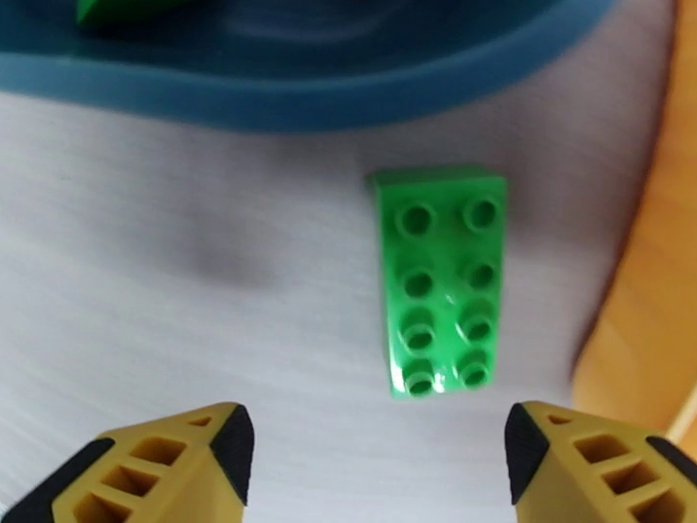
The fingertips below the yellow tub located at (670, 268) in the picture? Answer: yes
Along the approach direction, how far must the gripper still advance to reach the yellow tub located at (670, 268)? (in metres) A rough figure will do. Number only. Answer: 0.02
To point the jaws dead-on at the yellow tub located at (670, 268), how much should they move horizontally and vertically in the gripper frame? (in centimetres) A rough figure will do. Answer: right: 9, then up: 3
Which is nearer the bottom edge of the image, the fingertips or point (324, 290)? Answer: the fingertips
